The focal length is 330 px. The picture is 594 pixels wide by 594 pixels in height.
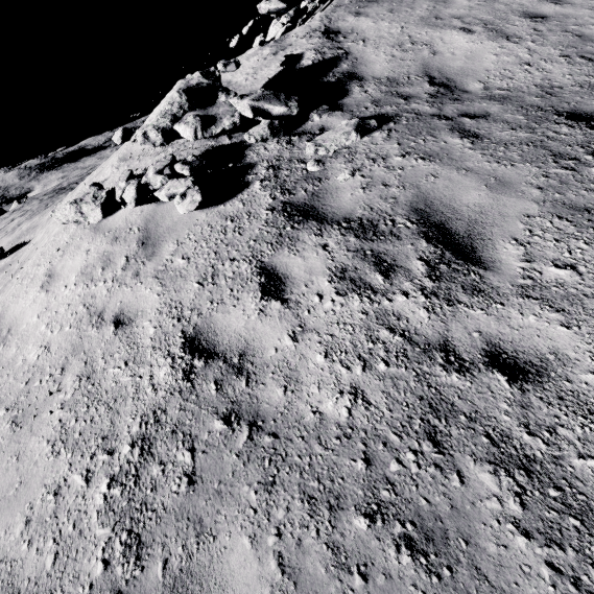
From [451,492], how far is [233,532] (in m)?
1.47

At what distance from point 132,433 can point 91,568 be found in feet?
3.11

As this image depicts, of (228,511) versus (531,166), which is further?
(531,166)

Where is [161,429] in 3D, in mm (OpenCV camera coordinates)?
(-1225, 1187, 3015)

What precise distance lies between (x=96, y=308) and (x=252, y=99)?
445 cm

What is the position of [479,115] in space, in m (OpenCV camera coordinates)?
(2.76, -2.76, 5.06)

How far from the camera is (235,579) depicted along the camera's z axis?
2.15 metres

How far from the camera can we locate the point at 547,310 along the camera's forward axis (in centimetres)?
283

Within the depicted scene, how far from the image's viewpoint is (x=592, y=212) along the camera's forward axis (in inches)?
132

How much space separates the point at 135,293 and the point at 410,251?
11.4 ft

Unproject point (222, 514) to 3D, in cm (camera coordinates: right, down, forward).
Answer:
(-53, 154, 242)

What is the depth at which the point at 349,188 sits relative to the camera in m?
4.47

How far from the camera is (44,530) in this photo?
106 inches

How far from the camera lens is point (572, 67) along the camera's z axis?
18.1 ft

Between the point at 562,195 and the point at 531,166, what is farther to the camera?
the point at 531,166

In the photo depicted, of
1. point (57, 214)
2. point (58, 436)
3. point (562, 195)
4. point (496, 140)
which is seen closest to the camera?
point (58, 436)

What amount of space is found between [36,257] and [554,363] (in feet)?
26.0

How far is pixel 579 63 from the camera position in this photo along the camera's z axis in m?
5.53

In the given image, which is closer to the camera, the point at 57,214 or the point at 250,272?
the point at 250,272

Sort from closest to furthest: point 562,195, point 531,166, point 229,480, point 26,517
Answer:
point 229,480 → point 26,517 → point 562,195 → point 531,166

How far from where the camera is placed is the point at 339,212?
4.23m

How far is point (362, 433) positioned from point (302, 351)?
899 millimetres

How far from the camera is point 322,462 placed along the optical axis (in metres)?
2.53
